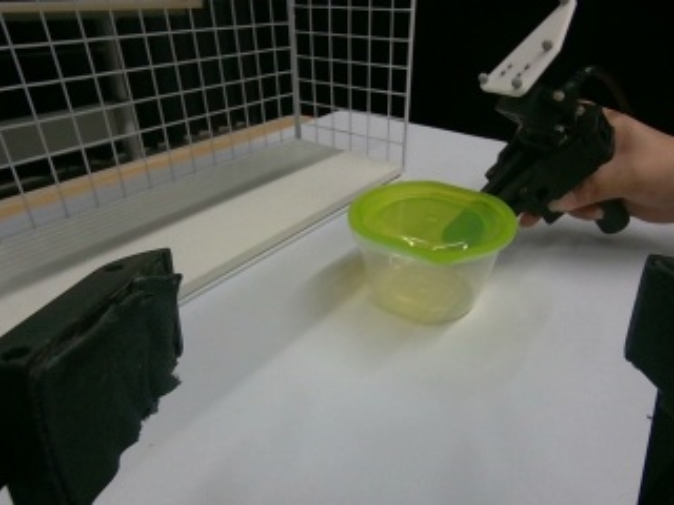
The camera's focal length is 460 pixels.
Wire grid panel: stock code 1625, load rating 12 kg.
Depth order question: does point (156, 232) come after point (367, 325) going away from the camera? -> yes
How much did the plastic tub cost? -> I can't tell its price from the photo.
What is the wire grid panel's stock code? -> The wire grid panel's stock code is 1625.
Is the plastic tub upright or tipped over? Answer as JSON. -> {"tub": "upright"}
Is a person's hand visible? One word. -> Yes
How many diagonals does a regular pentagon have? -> A regular pentagon has five diagonals.
